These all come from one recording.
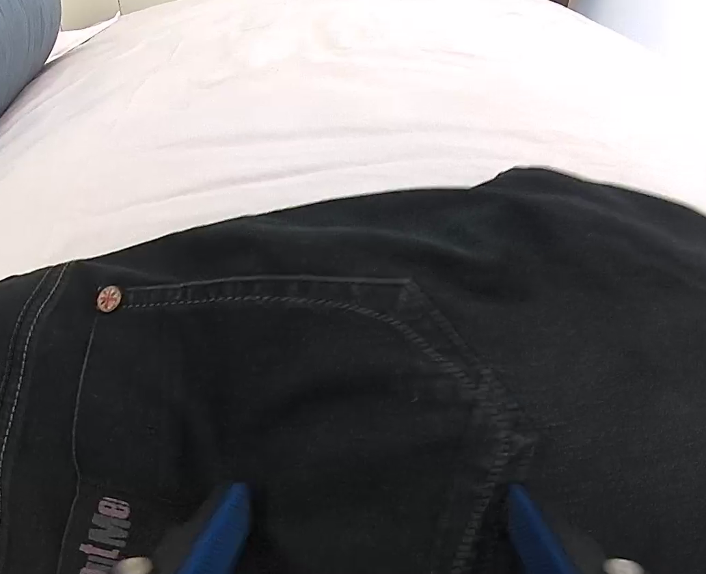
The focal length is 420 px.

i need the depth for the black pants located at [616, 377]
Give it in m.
Roughly 0.133 m from the viewpoint.
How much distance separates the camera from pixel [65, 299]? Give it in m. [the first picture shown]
About 0.163 m from the camera.
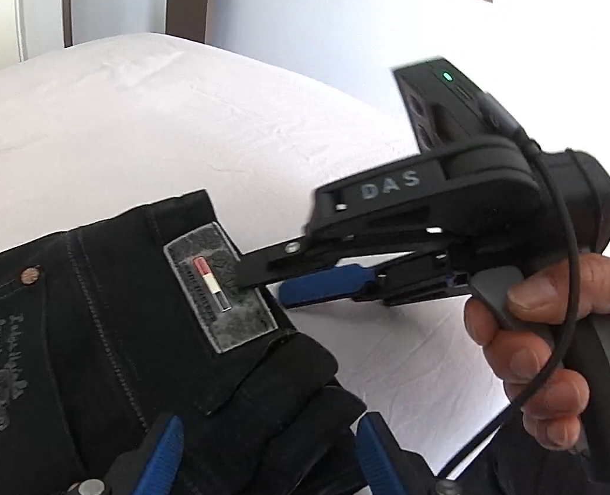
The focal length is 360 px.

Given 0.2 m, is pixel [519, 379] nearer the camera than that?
yes
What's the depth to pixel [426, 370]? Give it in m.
Pixel [426, 370] sits about 0.174 m away.
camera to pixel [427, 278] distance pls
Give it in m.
Close to 0.160 m.
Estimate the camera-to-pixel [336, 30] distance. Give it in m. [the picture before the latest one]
I'd say 0.438 m.
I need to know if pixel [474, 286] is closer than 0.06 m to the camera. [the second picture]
no
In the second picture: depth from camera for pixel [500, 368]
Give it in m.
That's 0.113 m.
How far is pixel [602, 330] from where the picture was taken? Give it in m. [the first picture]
About 0.145 m.
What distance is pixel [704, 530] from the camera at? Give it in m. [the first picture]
Somewhere near 0.092 m.
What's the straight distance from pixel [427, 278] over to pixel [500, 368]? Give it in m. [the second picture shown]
Somewhere around 0.058 m.
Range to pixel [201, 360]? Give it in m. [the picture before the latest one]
About 0.152 m.
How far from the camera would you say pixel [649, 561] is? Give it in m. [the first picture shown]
Pixel [649, 561] sits about 0.090 m away.
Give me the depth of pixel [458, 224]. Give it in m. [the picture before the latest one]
Its depth is about 0.181 m.
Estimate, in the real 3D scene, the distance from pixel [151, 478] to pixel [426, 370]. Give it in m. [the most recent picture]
They're about 0.147 m apart.
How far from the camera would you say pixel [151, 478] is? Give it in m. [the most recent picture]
The depth is 0.069 m.
